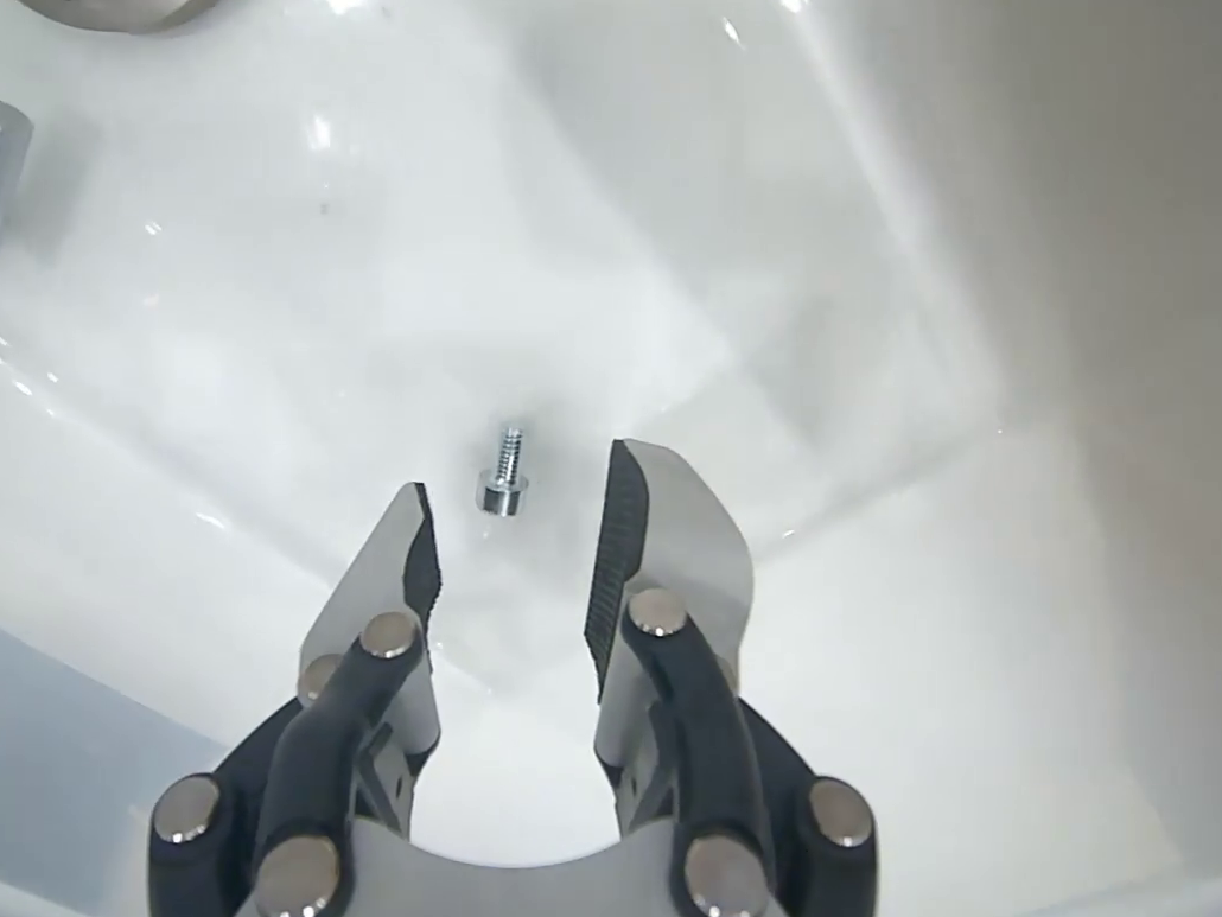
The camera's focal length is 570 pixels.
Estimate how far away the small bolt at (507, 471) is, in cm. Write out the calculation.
Physical size ≈ 2.4 cm
Edge pixels: (492, 514), (523, 431)
Size in the image = √((523 − 492)² + (514 − 431)²) = 89 px
Distance = focal length × physical size ÷ size in the image = 570 × 2.4 ÷ 89 = 15.4 cm
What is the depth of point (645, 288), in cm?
12.6
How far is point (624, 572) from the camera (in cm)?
9.9
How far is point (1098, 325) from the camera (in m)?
0.123
